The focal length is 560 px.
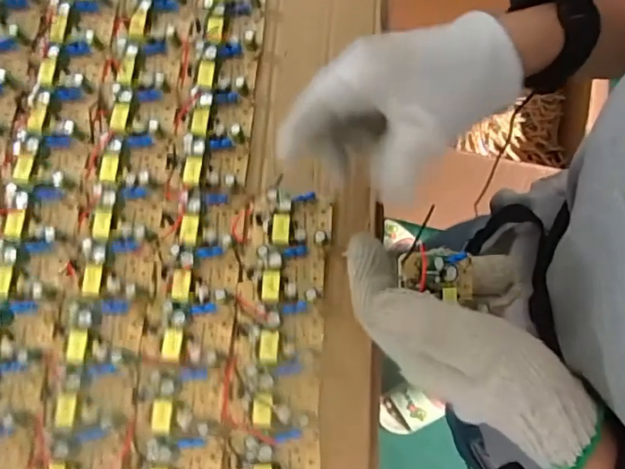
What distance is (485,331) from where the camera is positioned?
259mm

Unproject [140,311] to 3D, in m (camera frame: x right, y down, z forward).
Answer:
(-0.102, 0.046, 0.343)

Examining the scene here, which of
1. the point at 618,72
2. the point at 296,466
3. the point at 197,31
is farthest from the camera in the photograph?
the point at 197,31

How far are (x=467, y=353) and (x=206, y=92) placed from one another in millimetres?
234

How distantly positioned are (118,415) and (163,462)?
1.60 inches

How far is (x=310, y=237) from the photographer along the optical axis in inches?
13.70

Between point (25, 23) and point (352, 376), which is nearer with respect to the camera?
point (352, 376)

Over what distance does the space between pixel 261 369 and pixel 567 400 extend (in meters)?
0.163

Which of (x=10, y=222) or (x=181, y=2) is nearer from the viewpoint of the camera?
(x=10, y=222)

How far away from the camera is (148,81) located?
38.4 centimetres

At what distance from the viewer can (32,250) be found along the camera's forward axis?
0.353 m

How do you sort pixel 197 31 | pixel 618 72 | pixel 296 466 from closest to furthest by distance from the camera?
pixel 296 466, pixel 618 72, pixel 197 31

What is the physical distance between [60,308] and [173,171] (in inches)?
4.16

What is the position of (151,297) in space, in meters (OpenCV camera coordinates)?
(-0.096, 0.038, 0.343)

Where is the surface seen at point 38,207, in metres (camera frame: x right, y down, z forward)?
(-0.169, -0.017, 0.359)

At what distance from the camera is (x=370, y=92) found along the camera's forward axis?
27.9cm

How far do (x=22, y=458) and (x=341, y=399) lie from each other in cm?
18.2

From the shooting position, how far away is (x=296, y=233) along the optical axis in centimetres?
34.9

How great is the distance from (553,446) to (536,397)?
0.030 metres

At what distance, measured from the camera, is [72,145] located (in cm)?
37.5

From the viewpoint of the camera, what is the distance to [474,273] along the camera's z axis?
30.8 centimetres

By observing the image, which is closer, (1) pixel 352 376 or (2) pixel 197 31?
(1) pixel 352 376

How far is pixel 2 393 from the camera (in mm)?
331
